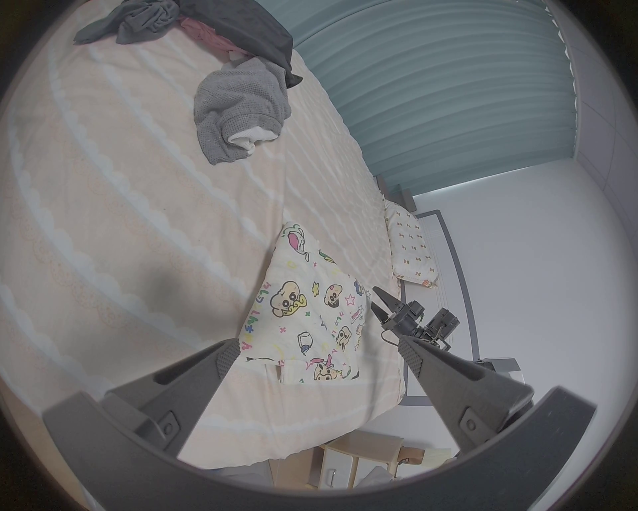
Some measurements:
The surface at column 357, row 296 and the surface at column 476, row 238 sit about 133.5 cm from each other.
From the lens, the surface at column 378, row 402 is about 47.4 cm away.
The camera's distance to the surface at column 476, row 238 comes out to 102.6 cm.
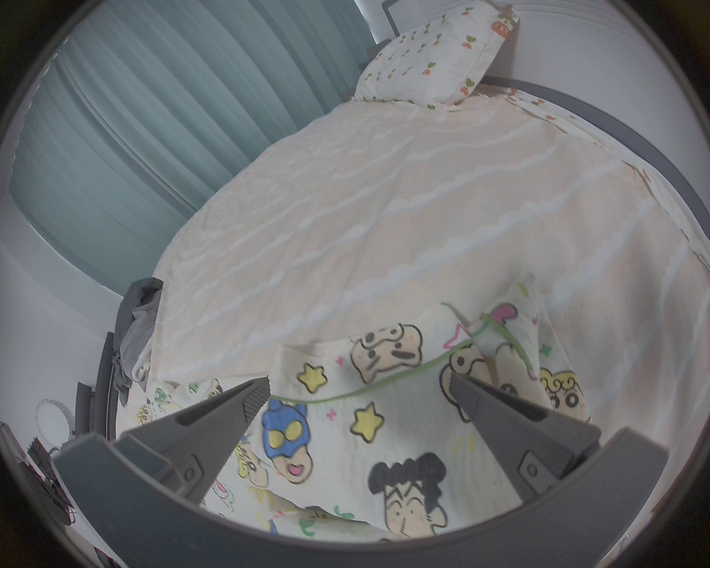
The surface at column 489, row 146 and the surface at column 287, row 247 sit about 31.9 cm from each other.
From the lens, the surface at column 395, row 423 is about 9.3 cm away.
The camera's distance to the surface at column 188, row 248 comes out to 60.3 cm.
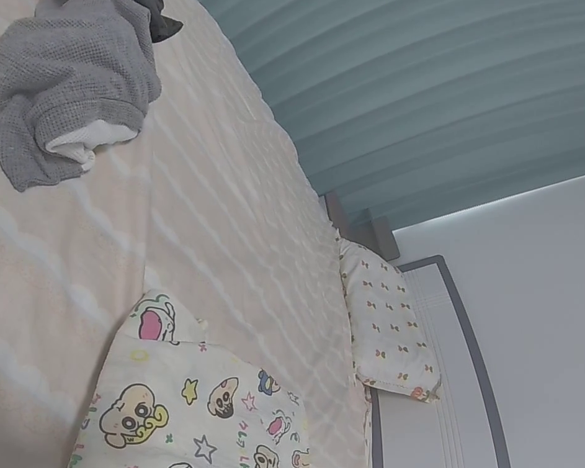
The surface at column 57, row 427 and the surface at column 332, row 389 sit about 65.7 cm from each other.
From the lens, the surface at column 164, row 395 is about 18.9 cm away.
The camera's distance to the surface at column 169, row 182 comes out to 38.3 cm.
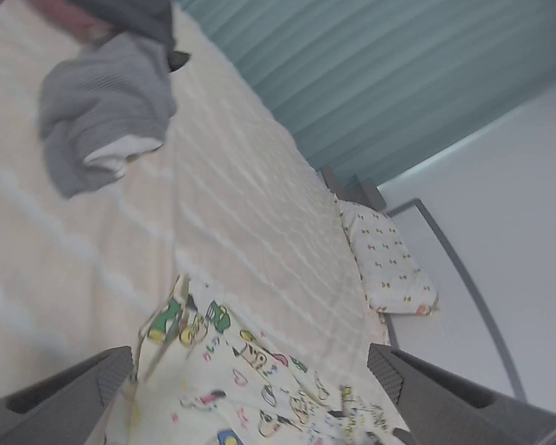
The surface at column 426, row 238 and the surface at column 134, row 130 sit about 146.3 cm from each other.
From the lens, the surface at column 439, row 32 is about 110.6 cm away.
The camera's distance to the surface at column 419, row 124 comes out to 152.7 cm.
